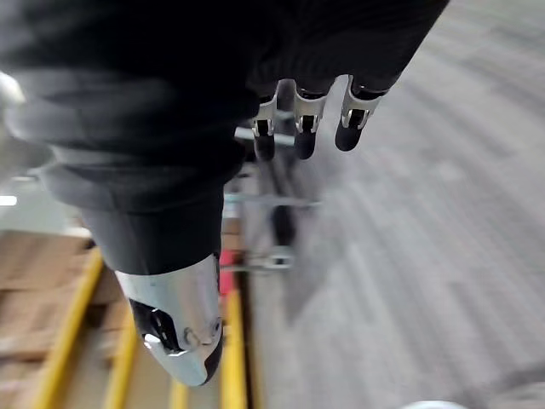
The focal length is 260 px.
- pixel (507, 216) or pixel (170, 225) in front: Pixel (170, 225)
- farther from camera (pixel (184, 356) vs pixel (429, 262)): Pixel (429, 262)
- pixel (131, 180)-to-pixel (507, 277) depth gap: 494 millimeters
- spatial distance pixel (131, 180) to pixel (170, 225): 15 millimeters
- pixel (372, 60) z-depth: 78 millimeters
- straight-line distance pixel (184, 356) to pixel (429, 262): 790 millimeters
